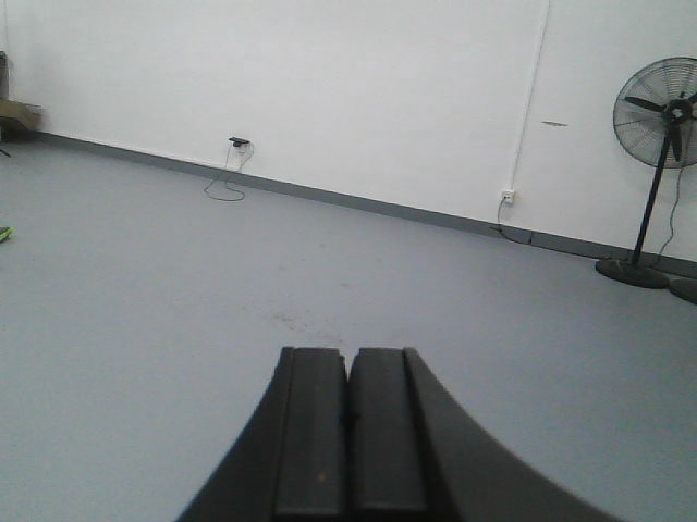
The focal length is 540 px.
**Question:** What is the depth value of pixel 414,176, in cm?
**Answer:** 387.5 cm

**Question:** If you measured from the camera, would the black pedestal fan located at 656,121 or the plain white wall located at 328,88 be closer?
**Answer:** the black pedestal fan

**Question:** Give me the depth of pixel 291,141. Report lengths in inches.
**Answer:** 162.4 in

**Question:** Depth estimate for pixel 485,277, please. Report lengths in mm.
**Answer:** 2982 mm

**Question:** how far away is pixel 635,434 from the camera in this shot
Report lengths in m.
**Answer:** 1.754 m

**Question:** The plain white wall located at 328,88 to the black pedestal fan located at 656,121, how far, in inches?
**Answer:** 83.7 in

